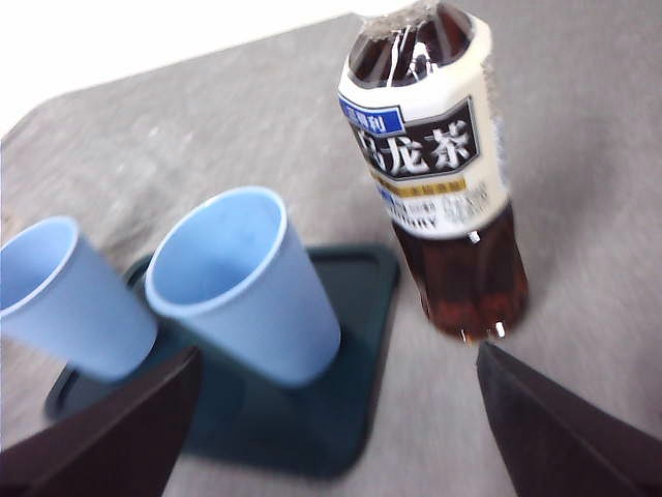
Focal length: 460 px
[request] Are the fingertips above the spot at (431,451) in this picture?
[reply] yes
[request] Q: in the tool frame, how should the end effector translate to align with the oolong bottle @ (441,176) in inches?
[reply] right 1.5, up 1.3
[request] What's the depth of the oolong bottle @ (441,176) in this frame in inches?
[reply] 7.0
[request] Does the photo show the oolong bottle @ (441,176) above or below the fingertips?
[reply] above
